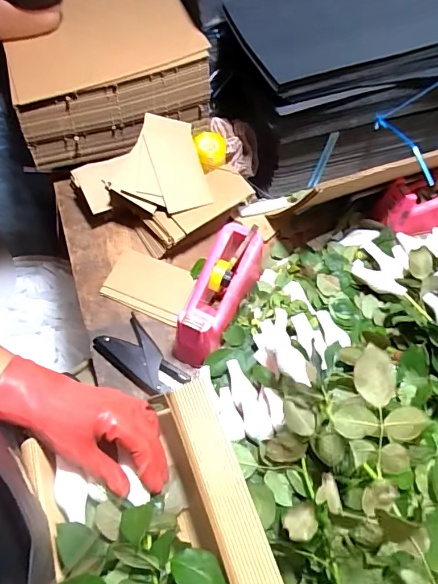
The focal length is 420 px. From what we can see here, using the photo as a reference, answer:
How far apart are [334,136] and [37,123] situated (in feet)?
1.63

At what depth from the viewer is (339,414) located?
40.2 centimetres

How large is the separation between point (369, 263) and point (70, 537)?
22.56 inches

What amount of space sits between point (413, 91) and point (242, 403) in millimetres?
529

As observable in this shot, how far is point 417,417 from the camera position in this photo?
40.4 cm

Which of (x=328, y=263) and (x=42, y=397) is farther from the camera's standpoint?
(x=328, y=263)

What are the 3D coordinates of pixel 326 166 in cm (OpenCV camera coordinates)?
(19.2, -22.3, 74.5)

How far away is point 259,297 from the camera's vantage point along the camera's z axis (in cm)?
64.5

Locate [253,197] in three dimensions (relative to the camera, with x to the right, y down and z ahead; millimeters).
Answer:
(64, -173, 772)

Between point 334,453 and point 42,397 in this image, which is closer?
point 42,397

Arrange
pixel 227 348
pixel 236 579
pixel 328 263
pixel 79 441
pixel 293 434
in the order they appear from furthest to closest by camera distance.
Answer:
pixel 328 263 > pixel 227 348 > pixel 293 434 > pixel 79 441 > pixel 236 579

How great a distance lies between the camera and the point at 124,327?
0.67 meters

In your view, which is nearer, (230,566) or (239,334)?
(230,566)

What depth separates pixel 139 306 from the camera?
68.3cm

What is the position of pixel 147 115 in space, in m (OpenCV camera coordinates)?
(-0.123, -0.301, 0.717)

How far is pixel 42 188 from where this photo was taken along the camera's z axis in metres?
1.07

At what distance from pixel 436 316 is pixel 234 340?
1.001ft

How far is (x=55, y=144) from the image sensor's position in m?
0.74

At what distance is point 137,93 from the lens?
0.70m

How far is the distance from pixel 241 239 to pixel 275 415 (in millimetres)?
259

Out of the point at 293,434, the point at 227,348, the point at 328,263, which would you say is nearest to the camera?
the point at 293,434

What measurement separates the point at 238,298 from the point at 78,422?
12.00 inches

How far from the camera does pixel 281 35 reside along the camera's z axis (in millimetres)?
827
